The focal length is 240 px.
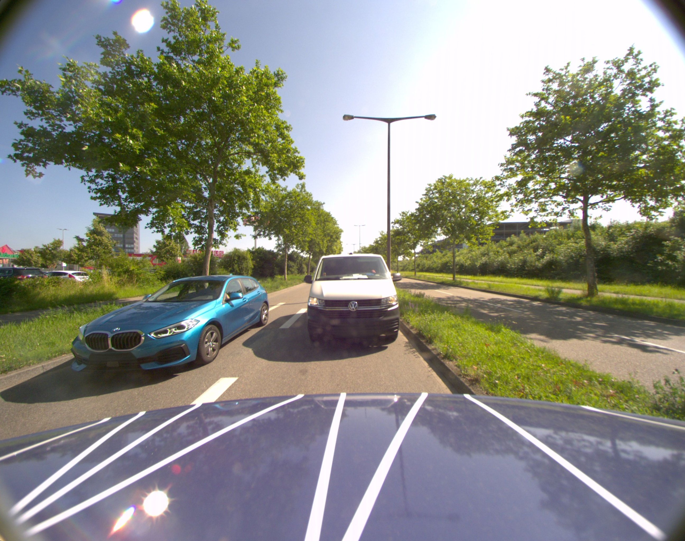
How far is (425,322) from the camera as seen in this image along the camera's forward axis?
6.16 m

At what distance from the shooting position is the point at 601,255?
21.4 meters

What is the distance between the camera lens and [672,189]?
10.1 m

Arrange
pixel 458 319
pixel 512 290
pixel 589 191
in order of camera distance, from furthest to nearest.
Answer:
pixel 512 290 → pixel 589 191 → pixel 458 319

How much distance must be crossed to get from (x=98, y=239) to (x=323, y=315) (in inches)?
1029

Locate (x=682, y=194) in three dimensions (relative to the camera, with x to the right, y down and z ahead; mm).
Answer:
(11491, -2656, 8163)

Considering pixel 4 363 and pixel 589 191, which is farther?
pixel 589 191

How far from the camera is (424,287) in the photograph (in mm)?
21296

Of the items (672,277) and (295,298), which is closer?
(295,298)

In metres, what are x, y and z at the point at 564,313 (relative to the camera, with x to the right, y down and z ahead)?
(8.49, 1.56, 9.27)

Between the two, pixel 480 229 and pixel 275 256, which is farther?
pixel 275 256

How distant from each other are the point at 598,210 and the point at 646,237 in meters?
12.6

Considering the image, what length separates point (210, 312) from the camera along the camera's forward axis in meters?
4.36

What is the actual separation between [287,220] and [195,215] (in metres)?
12.7

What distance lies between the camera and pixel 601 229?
1069 inches

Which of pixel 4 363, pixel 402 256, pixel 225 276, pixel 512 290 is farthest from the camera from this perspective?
pixel 402 256

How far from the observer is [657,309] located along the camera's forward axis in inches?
332

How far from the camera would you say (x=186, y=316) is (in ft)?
13.2

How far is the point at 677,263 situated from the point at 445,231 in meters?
15.9

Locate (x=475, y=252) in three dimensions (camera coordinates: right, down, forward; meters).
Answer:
(25.59, -3.95, 46.85)

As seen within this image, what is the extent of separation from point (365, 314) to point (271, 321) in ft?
14.7

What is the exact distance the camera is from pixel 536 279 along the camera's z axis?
26.7 meters

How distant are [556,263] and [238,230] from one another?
30.9 meters
